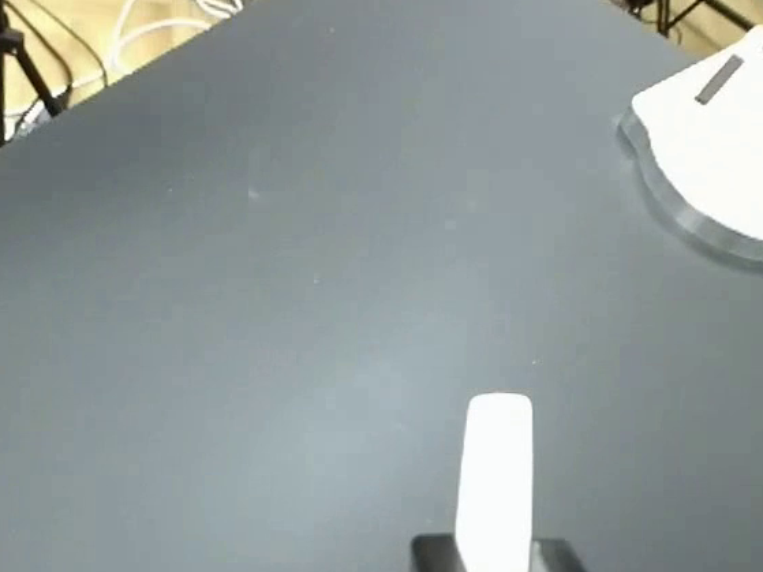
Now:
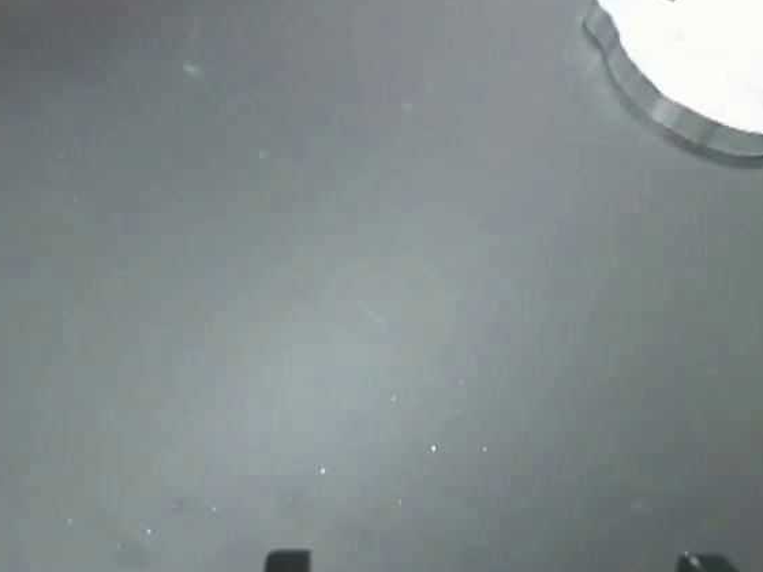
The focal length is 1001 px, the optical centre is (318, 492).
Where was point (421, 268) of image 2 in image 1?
[457, 388]
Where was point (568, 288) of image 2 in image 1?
[592, 404]
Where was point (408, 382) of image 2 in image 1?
[443, 503]
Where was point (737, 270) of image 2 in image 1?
[753, 381]
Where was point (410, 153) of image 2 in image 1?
[450, 272]
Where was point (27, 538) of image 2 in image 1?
out of view
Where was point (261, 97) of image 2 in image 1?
[316, 221]
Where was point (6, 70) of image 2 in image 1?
[89, 204]
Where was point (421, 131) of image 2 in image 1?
[461, 249]
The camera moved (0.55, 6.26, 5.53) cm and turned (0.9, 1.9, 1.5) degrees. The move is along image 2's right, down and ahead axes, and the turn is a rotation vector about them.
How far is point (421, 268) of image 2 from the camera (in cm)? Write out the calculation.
Match in image 1: (457, 388)
Lens distortion: small
Corrected for the turn = (457, 388) rotated by (-0.9, -1.9, -1.5) degrees = (421, 401)
Disparity in y = 401 - 268 = 133 px
Pixels from centre = 401 - 492 = -91 px
Depth = (focal length × move down - pixels from centre × move ahead) / disparity = (1001 × 6.26 - (-91) × 5.53) / 133 = (6266.26 - (-503.23)) / 133 = 6769.49 / 133 = 50.9 cm
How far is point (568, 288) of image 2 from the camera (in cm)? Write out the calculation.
Match in image 1: (592, 404)
Lens distortion: small
Corrected for the turn = (592, 404) rotated by (-0.9, -1.9, -1.5) degrees = (554, 414)
Disparity in y = 414 - 288 = 126 px
Pixels from centre = 414 - 492 = -78 px
Depth = (focal length × move down - pixels from centre × move ahead) / disparity = (1001 × 6.26 - (-78) × 5.53) / 126 = (6266.26 - (-431.34)) / 126 = 6697.6 / 126 = 53.2 cm
